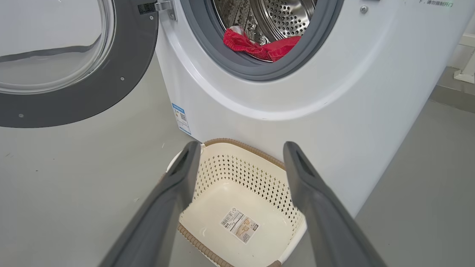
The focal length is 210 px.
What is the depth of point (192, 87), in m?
0.567
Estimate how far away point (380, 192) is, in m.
0.569
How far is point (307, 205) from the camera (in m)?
0.078
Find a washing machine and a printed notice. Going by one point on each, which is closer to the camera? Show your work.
Washing machine: at (71, 20), depth ≈ 38.4 cm
Printed notice: at (237, 222), depth ≈ 52.4 cm
Comparison: 38.4 < 52.4
Closer: washing machine
